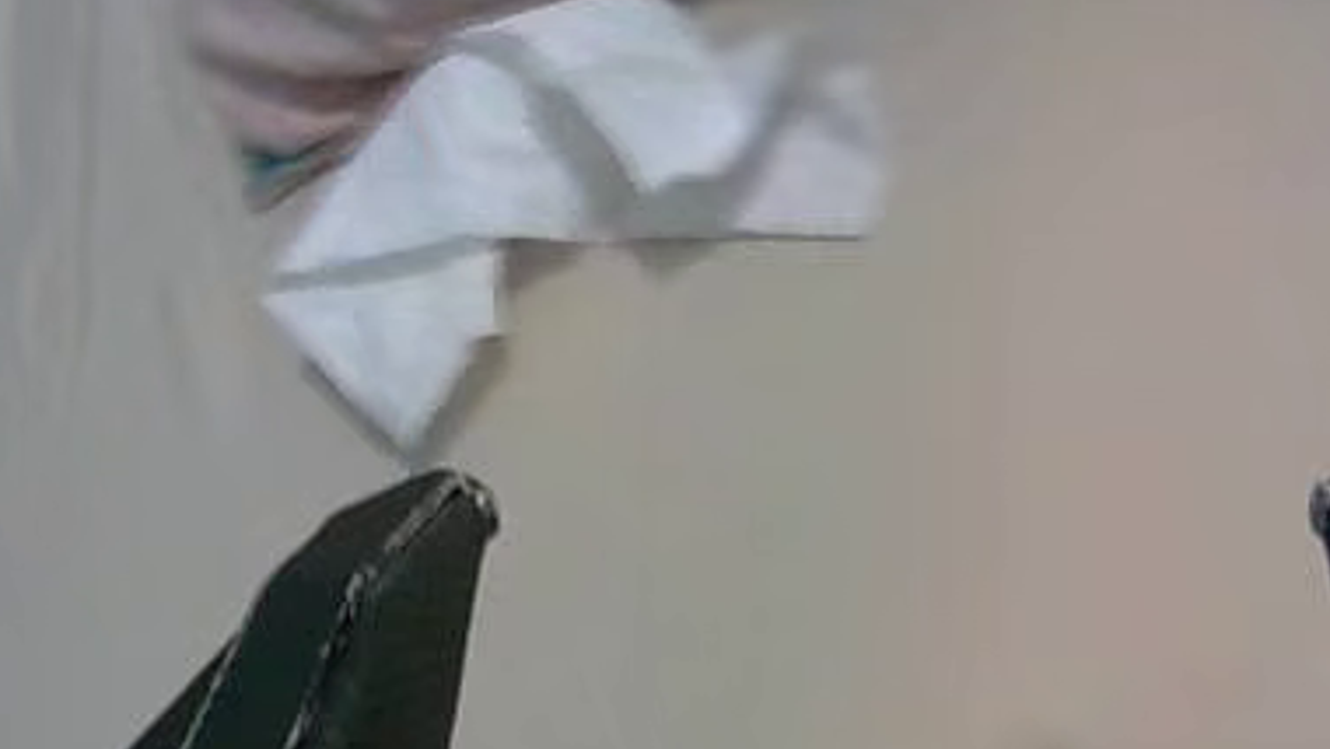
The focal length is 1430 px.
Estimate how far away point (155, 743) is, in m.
0.076
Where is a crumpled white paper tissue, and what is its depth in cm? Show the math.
Pixel: (575, 169)
Opposite edges: (282, 321), (804, 66)
Size in pixels = √((804 − 282)² + (321 − 66)²) = 581 px
Actual size ≈ 12.6 cm
Depth = focal length × actual size / size in pixels = 1430 × 12.6 / 581 = 31.0 cm
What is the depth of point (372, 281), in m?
0.309
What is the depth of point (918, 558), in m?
0.243
